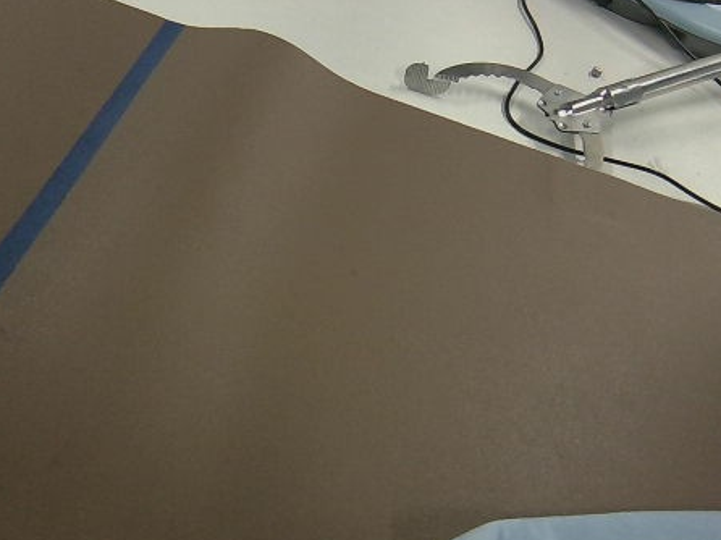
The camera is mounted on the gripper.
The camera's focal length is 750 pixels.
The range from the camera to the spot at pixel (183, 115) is 33.2 cm.
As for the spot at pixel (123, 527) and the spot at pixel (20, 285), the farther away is the spot at pixel (20, 285).
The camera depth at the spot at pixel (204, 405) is 25.0 cm.
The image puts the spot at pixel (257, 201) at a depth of 31.3 cm.
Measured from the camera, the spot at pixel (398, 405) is 26.9 cm away.
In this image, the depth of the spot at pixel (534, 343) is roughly 30.3 cm.
